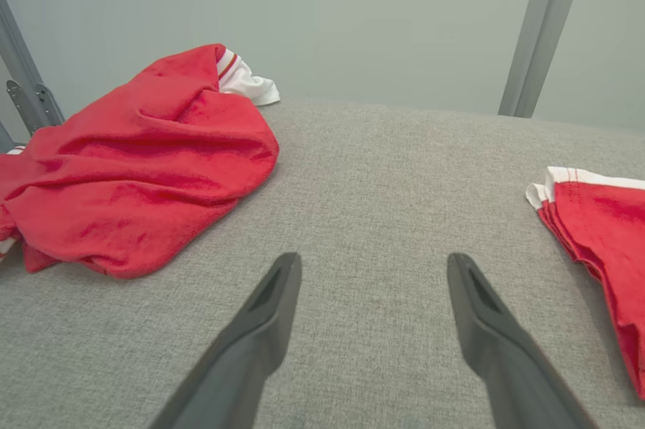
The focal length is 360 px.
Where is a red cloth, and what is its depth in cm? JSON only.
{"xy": [126, 179], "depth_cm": 21.3}
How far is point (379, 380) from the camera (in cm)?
16.3
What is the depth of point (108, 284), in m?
0.196
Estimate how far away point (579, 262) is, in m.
0.212
